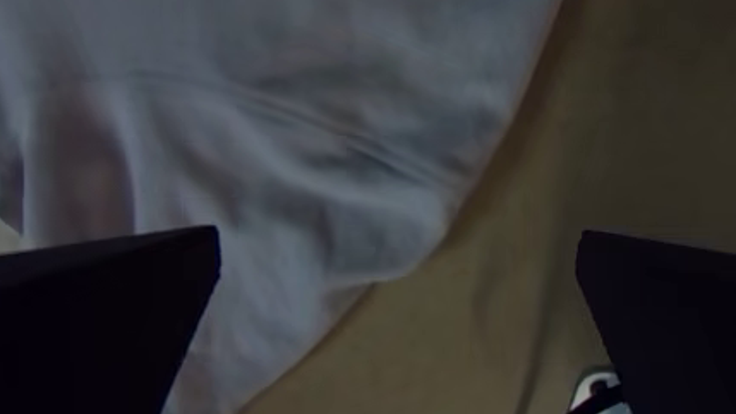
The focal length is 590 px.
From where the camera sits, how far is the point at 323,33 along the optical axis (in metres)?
0.18

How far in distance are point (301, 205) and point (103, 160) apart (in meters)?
0.08

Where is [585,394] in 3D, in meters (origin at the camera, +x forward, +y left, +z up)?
(0.224, -0.087, -0.080)

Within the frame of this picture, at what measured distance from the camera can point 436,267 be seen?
0.690 ft

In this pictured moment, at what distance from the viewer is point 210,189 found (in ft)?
0.68

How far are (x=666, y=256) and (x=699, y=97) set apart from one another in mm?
117

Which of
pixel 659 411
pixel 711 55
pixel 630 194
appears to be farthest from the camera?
pixel 630 194

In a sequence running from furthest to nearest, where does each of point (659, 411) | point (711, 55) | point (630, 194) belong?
1. point (630, 194)
2. point (711, 55)
3. point (659, 411)

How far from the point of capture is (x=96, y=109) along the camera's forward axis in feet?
0.67

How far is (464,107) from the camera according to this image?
0.18m

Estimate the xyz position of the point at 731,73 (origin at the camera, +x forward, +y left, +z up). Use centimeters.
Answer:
(16.4, -12.0, 3.9)

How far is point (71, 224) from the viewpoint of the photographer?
0.704 ft

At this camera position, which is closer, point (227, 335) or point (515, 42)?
point (515, 42)

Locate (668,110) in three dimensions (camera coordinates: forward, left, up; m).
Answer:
(0.173, -0.098, 0.028)

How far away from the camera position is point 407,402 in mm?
241

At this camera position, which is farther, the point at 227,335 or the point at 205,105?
the point at 227,335

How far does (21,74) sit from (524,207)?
20.0cm

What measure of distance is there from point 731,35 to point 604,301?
120mm

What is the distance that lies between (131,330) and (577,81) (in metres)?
0.15

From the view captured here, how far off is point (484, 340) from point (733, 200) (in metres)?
0.11

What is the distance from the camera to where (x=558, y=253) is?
7.90 inches

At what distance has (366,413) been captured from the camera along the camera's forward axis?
248 millimetres

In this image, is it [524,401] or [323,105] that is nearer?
[323,105]
